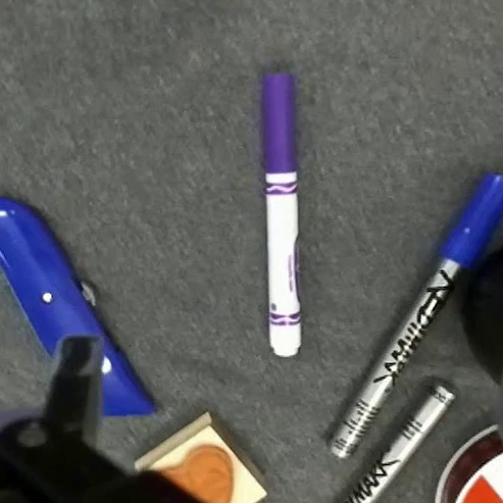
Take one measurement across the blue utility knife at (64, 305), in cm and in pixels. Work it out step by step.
Real span ~ 3.1 cm
Edges: (31, 325), (84, 294)
Span in the image = sqrt((84 - 31)**2 + (325 - 294)**2) = 61 px
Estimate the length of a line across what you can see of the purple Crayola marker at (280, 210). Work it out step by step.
Real span ~ 13.8 cm
Edges: (277, 73), (284, 356)
Span in the image = sqrt((284 - 277)**2 + (356 - 73)**2) = 283 px
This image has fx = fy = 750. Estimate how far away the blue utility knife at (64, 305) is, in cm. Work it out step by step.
Depth = focal length * real span / span in the image = 750 * 3.1 / 61 = 38.1 cm
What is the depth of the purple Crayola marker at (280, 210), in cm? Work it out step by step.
Depth = focal length * real span / span in the image = 750 * 13.8 / 283 = 36.6 cm
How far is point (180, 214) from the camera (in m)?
0.371
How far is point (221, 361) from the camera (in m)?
0.394
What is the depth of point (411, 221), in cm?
36.9
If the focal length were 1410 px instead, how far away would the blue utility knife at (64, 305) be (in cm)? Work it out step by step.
Depth = focal length * real span / span in the image = 1410 * 3.1 / 61 = 71.7 cm
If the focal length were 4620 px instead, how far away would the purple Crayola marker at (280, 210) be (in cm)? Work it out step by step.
Depth = focal length * real span / span in the image = 4620 * 13.8 / 283 = 225.3 cm
